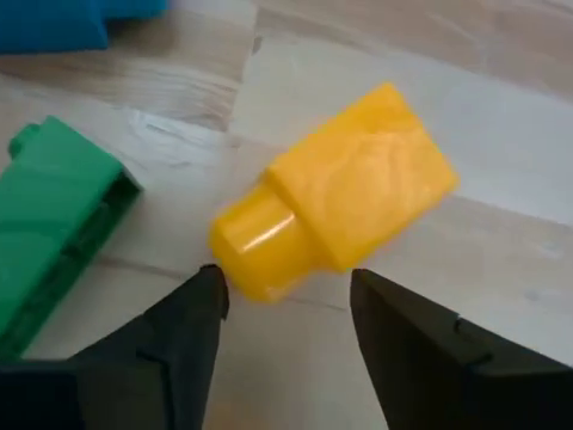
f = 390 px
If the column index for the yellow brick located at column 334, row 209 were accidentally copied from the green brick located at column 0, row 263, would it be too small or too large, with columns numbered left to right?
Too small
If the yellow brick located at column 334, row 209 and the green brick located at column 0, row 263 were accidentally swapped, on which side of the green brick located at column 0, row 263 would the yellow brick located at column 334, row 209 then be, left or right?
Left
